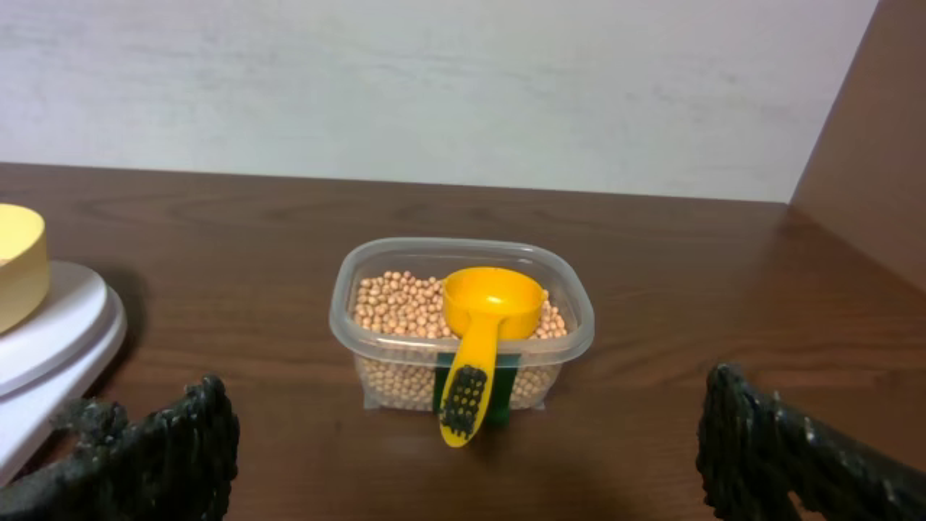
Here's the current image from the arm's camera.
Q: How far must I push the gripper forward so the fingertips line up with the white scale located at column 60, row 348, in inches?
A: About 6.1 inches.
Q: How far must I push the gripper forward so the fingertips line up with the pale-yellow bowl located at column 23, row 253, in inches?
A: About 6.7 inches.
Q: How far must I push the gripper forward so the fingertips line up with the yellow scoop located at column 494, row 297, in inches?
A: About 7.8 inches.
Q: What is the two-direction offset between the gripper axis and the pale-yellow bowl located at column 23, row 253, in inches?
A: To line the gripper up with the pale-yellow bowl located at column 23, row 253 in its own frame, it should move 9.9 inches left and 1.5 inches down.
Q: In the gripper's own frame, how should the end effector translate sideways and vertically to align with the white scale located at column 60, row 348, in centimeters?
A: The in-plane displacement from the gripper axis to the white scale located at column 60, row 348 amounts to 23.7 centimeters left and 9.2 centimeters down.
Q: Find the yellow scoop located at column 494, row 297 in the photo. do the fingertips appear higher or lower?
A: The fingertips are lower in the photo.
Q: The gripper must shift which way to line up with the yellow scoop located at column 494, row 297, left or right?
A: My answer: right.
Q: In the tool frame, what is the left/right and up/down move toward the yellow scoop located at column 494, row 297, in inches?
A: In the gripper's frame, pointing the fingers straight at the yellow scoop located at column 494, row 297 calls for a shift of 0.9 inches right and 3.2 inches down.
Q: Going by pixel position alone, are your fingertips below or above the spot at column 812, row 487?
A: In the frame, the fingertips are above the spot at column 812, row 487.
